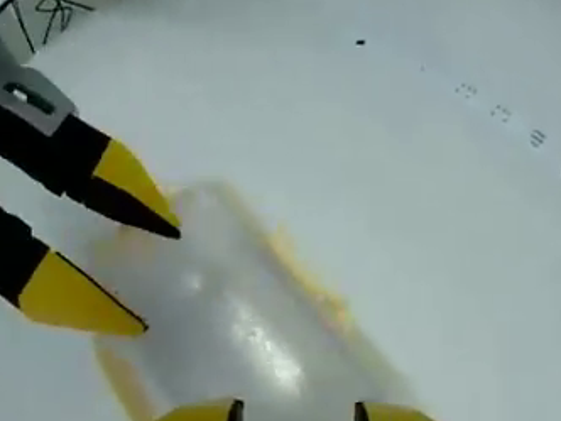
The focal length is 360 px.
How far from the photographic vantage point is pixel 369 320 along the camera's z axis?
21.7 centimetres

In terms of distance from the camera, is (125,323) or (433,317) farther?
(433,317)

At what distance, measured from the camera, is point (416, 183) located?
10.36 inches

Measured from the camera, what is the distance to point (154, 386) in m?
0.210

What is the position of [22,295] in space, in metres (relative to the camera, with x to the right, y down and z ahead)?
(-0.087, 0.026, 0.095)

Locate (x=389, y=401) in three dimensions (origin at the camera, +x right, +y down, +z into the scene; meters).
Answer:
(0.067, 0.116, 0.189)

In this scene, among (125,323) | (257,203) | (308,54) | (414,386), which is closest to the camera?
(125,323)

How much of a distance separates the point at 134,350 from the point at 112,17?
54.1 centimetres

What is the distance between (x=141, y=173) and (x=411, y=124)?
0.237 meters

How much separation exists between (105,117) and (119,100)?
26mm

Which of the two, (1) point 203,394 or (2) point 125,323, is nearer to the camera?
(2) point 125,323

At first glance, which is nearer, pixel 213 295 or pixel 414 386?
pixel 414 386

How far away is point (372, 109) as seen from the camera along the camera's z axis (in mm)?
307

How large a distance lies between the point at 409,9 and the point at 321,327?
0.414m

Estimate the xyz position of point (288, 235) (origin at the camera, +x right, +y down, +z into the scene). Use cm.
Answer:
(0.5, 1.8, 25.4)

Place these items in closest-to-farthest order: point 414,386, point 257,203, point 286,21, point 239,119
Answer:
1. point 414,386
2. point 257,203
3. point 239,119
4. point 286,21

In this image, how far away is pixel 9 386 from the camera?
0.708 feet

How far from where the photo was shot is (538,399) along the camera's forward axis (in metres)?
0.169

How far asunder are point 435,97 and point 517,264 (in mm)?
175

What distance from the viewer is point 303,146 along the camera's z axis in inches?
11.53

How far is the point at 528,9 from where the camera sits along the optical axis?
411 mm

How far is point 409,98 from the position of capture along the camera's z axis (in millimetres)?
310

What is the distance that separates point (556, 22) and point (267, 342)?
632mm
